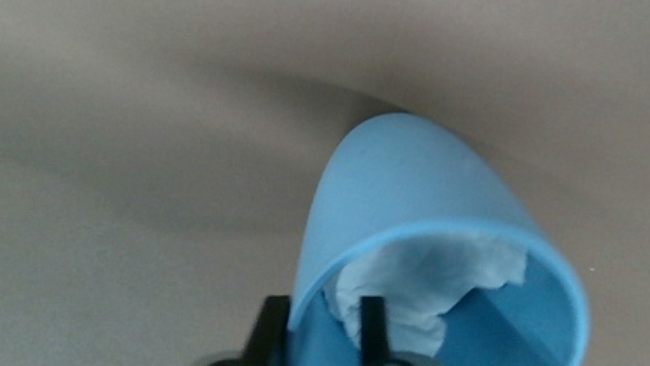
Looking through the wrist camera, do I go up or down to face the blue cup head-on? up
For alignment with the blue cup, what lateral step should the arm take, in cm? right by 2.2
